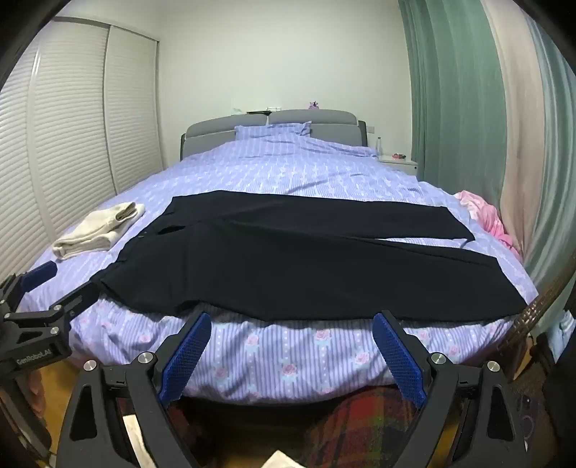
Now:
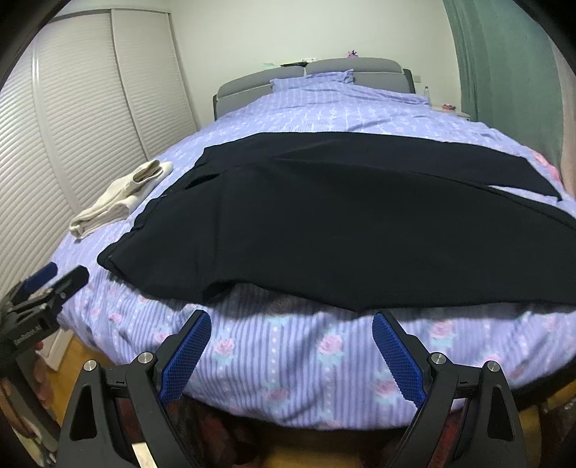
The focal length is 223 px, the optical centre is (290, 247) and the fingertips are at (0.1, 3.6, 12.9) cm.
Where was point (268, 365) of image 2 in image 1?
[215, 352]
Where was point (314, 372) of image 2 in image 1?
[242, 357]
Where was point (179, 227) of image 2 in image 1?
[156, 265]
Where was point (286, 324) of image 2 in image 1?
[225, 327]
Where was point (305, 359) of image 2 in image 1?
[237, 349]
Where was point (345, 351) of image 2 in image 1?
[260, 344]
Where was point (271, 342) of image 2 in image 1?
[217, 338]
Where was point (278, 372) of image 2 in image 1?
[221, 357]
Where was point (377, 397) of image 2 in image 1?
[283, 376]
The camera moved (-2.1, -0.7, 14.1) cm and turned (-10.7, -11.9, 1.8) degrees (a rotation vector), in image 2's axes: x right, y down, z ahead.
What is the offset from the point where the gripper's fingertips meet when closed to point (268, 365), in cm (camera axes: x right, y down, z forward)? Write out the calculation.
Same point in image 1: (215, 352)
Lens distortion: too large to triangulate
Depth ≈ 17.0 cm
Right of the camera ≈ -1.9 cm
Down from the camera ≈ 10.0 cm
From the fingertips = (right, down, depth) − fingertips = (-1.9, 10.0, 17.0) − (0.1, 3.6, 12.9) = (-2.0, 6.4, 4.1) cm
Would the fingertips close on that exact spot? no
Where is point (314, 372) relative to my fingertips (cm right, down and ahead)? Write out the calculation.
Same point in image 1: (242, 357)
Lens distortion: noticeable, but triangulation still works here
With the camera's turn undone = (242, 357) rotated by (10.7, 11.9, -1.8) degrees = (293, 308)
Parallax in y = 308 − 372 = -64 px
Pixels from centre = 308 − 247 = 61 px
Depth = (focal length × move down − pixels from centre × move ahead) / parallax = (223 × (-0.7) − 61 × 14.1) / (-64) = (-156.1 − 860.1) / (-64) = -1016.2 / (-64) = 15.9 cm
Right of the camera ≈ 1.9 cm
Down from the camera ≈ 10.1 cm
From the fingertips = (right, down, depth) − fingertips = (1.9, 10.1, 15.9) − (0.1, 3.6, 12.9) = (1.8, 6.5, 3.0) cm
Would the fingertips close on that exact spot? no
